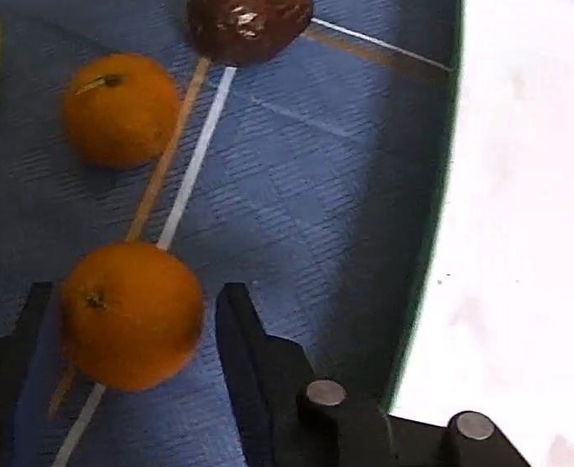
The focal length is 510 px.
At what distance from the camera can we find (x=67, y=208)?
148 millimetres

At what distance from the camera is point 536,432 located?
0.488 ft

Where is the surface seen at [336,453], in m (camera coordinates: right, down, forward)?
(0.009, 0.033, 0.072)

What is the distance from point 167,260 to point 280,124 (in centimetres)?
6.7

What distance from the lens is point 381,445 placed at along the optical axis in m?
0.07

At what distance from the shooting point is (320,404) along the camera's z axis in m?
0.08

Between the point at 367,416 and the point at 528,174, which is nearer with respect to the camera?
the point at 367,416

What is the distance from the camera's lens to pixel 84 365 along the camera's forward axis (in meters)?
0.12

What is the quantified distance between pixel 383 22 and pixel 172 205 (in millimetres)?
109

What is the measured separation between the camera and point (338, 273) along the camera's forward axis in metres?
0.16

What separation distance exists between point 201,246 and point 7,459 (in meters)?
0.10

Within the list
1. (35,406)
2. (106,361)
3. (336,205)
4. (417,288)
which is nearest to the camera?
(35,406)

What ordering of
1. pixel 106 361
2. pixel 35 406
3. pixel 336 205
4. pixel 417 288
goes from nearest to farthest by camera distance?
pixel 35 406
pixel 106 361
pixel 417 288
pixel 336 205

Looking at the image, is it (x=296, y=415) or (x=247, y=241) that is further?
(x=247, y=241)

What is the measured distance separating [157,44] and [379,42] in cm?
8.4

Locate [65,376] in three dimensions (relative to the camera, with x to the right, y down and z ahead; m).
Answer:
(-0.061, 0.043, 0.133)

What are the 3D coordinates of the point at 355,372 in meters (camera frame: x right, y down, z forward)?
(0.022, 0.041, 0.148)

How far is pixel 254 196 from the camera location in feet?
0.52

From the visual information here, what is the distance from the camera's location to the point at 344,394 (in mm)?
85

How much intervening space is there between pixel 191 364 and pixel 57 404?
0.04m

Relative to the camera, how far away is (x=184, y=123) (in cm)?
16.2

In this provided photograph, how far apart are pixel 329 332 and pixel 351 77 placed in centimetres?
8.8

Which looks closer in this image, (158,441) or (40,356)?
(40,356)
